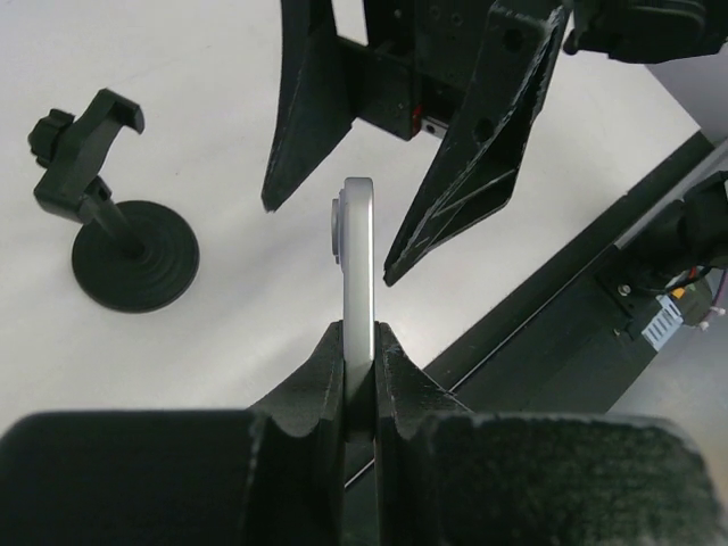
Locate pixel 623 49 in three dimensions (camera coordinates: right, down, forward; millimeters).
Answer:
(131, -117, 224)

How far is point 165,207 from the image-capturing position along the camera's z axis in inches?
17.29

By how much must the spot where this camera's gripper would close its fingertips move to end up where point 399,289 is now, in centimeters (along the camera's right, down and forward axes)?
(3.7, -0.7, 33.4)

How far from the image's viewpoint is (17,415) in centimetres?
37.2

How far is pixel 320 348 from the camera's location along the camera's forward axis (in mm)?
117

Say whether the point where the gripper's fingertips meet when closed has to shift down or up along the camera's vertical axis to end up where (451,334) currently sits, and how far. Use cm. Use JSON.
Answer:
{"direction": "down", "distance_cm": 4.2}

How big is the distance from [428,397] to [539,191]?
54.2 centimetres

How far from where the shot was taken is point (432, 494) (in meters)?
0.035

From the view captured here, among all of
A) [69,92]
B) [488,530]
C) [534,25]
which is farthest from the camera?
[69,92]

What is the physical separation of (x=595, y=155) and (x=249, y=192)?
18.29 inches

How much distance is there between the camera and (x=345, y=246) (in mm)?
113

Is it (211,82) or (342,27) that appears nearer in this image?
(211,82)

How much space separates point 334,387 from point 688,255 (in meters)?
0.554

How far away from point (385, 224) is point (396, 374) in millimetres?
412

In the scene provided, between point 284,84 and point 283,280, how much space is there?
26.8 centimetres

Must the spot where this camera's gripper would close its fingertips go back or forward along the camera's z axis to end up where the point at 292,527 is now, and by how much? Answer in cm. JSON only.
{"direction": "back", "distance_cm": 9.4}

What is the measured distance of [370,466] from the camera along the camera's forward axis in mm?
422

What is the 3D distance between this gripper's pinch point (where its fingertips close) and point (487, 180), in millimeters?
104

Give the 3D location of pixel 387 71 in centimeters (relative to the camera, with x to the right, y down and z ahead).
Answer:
(1.0, -10.3, 21.9)

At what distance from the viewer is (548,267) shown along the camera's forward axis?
0.538m

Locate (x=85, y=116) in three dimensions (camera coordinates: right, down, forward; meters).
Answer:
(-0.152, -0.089, 0.240)

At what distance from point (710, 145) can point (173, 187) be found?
30.35 inches

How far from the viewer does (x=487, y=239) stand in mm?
527

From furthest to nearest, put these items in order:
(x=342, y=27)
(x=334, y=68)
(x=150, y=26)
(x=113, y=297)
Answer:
1. (x=342, y=27)
2. (x=150, y=26)
3. (x=113, y=297)
4. (x=334, y=68)

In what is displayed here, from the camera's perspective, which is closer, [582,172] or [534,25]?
[534,25]

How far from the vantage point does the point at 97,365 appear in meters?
0.396

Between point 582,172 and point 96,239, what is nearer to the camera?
point 96,239
